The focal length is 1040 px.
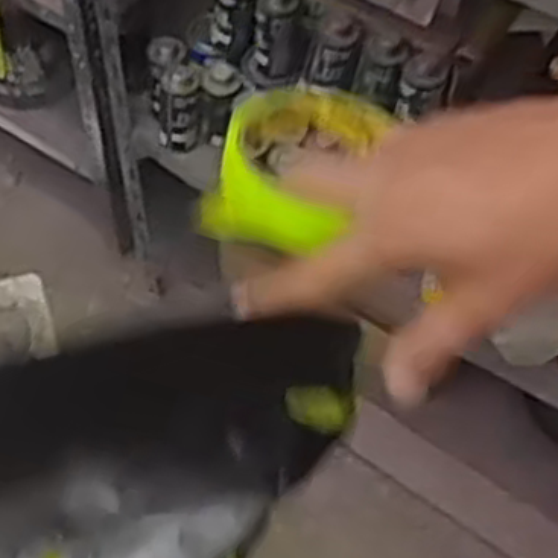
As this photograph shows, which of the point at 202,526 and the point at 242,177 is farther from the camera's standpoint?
the point at 202,526

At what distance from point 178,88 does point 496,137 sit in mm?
1030

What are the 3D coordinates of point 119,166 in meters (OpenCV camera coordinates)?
(-0.239, -0.165, 1.581)

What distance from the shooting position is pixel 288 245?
0.47 meters

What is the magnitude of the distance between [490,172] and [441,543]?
127.1 cm

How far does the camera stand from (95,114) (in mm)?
1537

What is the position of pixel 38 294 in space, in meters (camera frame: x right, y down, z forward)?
(-0.423, 0.028, 1.831)

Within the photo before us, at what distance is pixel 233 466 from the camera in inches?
22.45

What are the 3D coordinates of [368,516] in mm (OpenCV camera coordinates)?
(141, 371, 1611)

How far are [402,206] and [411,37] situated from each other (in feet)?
2.88

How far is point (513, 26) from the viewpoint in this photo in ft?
4.13

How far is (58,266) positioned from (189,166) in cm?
46.5

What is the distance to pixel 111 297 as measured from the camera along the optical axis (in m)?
1.86

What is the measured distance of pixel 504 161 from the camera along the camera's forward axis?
0.41 m

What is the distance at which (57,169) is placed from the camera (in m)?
1.92

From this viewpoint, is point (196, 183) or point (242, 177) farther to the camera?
point (196, 183)

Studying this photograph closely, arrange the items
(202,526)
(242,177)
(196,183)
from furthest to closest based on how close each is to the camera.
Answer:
(196,183) → (202,526) → (242,177)

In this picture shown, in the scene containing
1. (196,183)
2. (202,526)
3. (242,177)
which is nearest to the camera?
(242,177)

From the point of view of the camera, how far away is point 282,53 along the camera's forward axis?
134.9 centimetres

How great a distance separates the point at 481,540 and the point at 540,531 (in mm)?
90

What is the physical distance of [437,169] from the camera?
425 millimetres

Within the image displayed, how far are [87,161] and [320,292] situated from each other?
1353 millimetres
